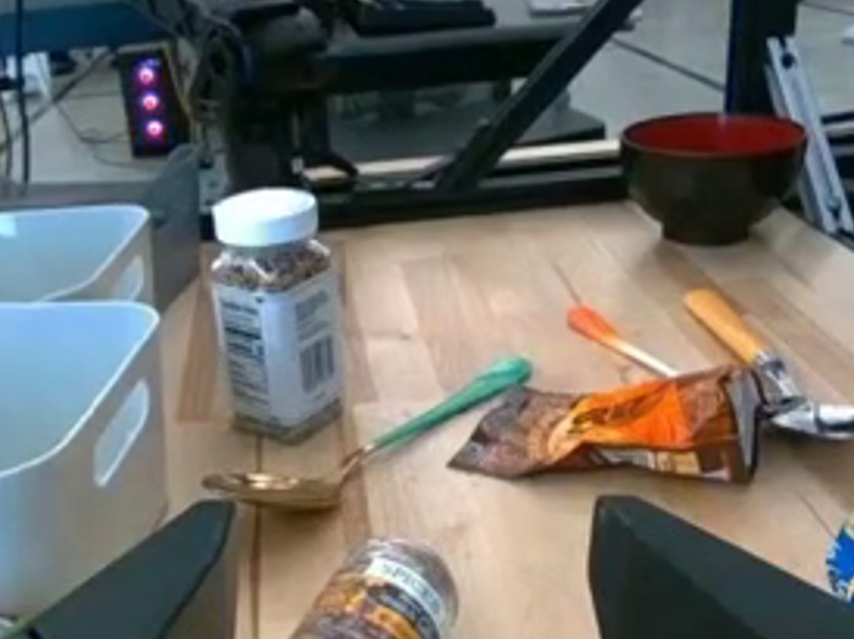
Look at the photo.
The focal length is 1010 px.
Question: Turn the image a quarter turn counterclockwise. Which of the spice jar @ column 269, row 303 or the orange snack packet @ column 615, row 425 would then be further left?
Answer: the spice jar

Question: A curtain drawn across the picture starting from the left side would cover which first, the spice jar @ column 269, row 303 or the orange snack packet @ column 615, row 425?
Answer: the spice jar

Question: To have a horizontal scan of the image reach the orange snack packet @ column 615, row 425 only after the spice jar @ column 269, row 303, should it begin at the left or right edge?
Answer: left

